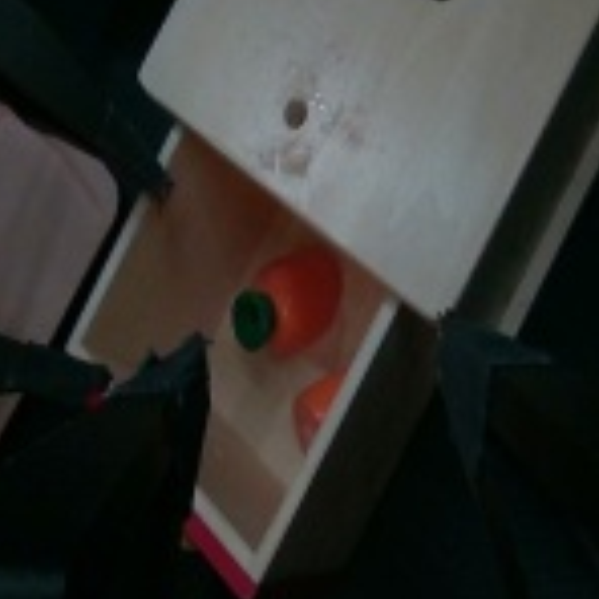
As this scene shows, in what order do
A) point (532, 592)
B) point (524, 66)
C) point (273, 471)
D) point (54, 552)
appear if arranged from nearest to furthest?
point (54, 552) → point (532, 592) → point (524, 66) → point (273, 471)

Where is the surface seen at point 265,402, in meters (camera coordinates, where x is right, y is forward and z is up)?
(-0.017, 0.315, -0.038)

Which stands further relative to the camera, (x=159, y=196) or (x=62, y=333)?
(x=62, y=333)

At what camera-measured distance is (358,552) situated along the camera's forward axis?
11.31 inches

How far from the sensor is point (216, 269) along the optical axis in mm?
314

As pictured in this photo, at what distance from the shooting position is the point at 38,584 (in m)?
0.07

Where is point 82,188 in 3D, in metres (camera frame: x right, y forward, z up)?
(-0.136, 0.397, 0.052)

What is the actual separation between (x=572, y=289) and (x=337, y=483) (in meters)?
0.12

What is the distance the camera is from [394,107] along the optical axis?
0.689 ft

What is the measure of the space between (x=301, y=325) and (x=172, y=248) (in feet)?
0.21

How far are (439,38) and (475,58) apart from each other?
14 millimetres

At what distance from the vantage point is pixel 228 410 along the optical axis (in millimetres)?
321

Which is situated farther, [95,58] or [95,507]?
[95,58]

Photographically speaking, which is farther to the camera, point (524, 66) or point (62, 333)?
point (62, 333)

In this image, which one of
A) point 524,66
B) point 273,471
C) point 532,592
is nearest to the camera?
point 532,592

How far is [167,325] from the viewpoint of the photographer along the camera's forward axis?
0.30 m

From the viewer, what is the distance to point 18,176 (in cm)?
42.4

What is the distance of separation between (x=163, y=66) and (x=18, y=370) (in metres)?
0.10

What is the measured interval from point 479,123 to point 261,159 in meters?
0.07

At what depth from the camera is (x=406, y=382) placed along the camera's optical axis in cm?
24.9

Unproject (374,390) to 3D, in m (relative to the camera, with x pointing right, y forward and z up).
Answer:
(0.026, 0.222, -0.024)

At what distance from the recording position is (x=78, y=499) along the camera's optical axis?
0.08 meters

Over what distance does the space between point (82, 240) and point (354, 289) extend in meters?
0.18
